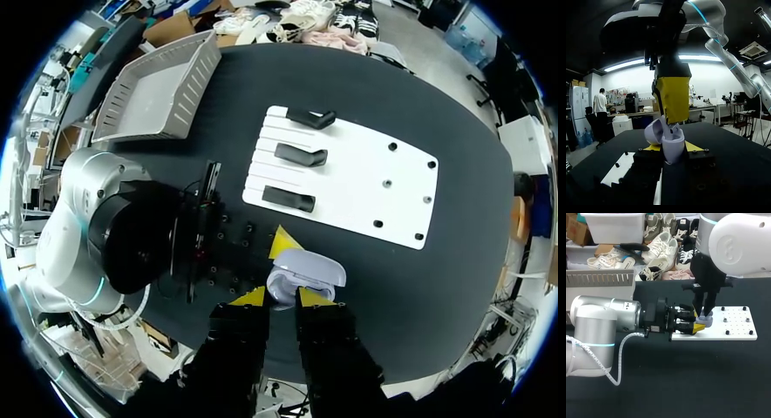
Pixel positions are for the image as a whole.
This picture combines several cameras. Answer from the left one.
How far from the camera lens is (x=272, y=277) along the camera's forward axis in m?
0.106

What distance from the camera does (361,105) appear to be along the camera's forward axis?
241mm

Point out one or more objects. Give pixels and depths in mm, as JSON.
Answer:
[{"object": "case", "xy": [305, 266], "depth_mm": 108}]

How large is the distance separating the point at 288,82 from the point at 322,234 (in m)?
0.263

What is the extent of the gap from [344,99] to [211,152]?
0.774 feet

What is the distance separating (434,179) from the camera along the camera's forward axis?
8.79 inches

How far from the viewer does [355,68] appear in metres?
0.235

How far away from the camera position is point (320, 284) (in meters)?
0.104

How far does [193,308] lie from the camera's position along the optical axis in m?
0.302

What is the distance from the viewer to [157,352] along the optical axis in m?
1.227

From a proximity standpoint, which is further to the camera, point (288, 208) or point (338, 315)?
point (288, 208)

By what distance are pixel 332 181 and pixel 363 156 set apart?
61 mm

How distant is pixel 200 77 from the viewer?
0.794ft

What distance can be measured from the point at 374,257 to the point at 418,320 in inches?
7.53

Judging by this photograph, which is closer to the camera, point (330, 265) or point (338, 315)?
point (338, 315)

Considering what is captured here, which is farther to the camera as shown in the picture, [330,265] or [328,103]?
[328,103]

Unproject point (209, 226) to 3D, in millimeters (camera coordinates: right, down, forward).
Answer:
(-56, 6, 133)

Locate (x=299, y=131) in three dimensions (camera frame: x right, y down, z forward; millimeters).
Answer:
(24, -128, 249)
